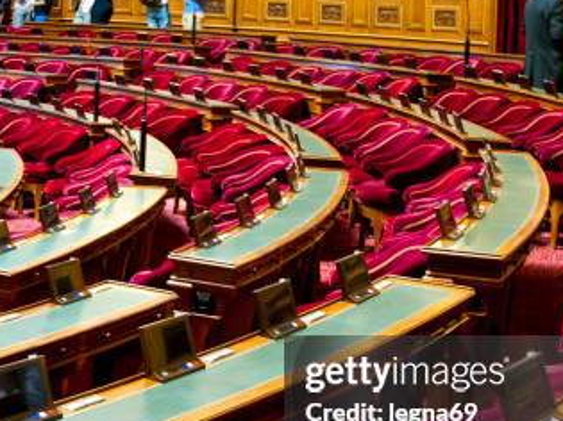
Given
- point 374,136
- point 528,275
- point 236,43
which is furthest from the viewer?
point 236,43

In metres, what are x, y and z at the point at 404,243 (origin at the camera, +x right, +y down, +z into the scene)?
(0.55, 0.15, 6.24)

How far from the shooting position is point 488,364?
402 centimetres

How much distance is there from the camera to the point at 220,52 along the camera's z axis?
47.9ft

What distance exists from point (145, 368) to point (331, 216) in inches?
117

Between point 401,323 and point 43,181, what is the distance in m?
5.91

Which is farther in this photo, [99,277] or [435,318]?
[99,277]

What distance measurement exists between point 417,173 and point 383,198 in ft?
1.25

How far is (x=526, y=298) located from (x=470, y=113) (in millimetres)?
3422

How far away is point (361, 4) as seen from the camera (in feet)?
56.1

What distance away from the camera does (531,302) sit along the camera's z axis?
7.19m

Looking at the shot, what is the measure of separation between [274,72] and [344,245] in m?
4.14

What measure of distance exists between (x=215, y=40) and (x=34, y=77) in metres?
2.85

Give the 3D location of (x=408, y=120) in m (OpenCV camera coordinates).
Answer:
(0.89, -0.63, 9.87)

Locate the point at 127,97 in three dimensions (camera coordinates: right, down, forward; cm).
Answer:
(-132, -97, 1186)

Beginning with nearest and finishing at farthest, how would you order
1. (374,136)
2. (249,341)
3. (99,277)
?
(249,341)
(99,277)
(374,136)

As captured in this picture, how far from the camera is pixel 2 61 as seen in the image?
14.2 m

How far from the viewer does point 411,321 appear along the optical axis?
4639mm

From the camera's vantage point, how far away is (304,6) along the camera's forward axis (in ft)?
57.6

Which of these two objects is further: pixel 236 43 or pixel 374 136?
pixel 236 43

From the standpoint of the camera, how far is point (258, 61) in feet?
46.3

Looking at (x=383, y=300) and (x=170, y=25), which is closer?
(x=383, y=300)

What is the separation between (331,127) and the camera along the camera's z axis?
1034cm
